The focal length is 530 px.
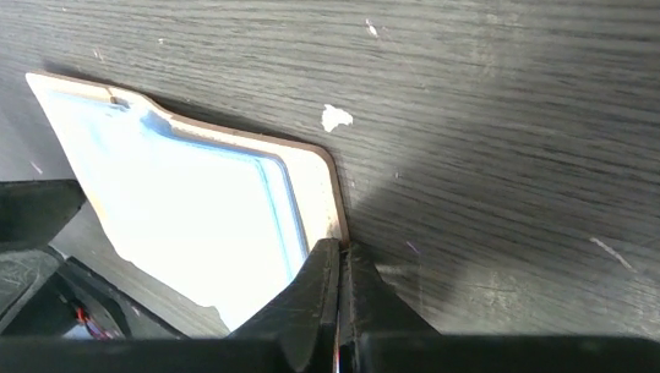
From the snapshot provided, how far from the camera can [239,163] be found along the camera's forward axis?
0.149 metres

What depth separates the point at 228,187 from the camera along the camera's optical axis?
0.162 m

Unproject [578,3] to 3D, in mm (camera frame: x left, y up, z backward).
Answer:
(-36, 26, -74)

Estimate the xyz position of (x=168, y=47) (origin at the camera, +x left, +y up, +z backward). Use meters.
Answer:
(0.046, 0.040, -0.152)

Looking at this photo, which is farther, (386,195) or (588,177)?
(386,195)

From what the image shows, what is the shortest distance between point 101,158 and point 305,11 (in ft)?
0.459

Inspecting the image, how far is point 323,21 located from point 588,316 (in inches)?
3.21

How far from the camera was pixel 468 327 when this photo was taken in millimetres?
136

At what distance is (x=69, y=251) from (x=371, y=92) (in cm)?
37.4

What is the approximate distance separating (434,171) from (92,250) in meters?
0.310

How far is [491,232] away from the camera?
0.365 ft

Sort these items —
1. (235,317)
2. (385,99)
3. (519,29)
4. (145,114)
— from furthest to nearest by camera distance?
(235,317) > (145,114) > (385,99) > (519,29)

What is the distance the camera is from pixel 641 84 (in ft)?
0.246

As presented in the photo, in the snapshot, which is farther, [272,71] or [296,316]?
[272,71]

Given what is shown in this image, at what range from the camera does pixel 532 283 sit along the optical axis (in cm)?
11.2

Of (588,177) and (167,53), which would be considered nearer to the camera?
(588,177)

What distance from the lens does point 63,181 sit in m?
0.280

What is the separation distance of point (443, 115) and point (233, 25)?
5.8 cm

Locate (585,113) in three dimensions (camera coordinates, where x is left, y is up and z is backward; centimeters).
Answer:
(-4.1, 1.2, -8.3)

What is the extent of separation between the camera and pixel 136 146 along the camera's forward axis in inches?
7.34

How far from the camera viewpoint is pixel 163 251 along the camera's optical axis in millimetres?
230

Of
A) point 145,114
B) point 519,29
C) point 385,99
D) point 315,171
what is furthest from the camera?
point 145,114

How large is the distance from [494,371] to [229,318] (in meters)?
0.207
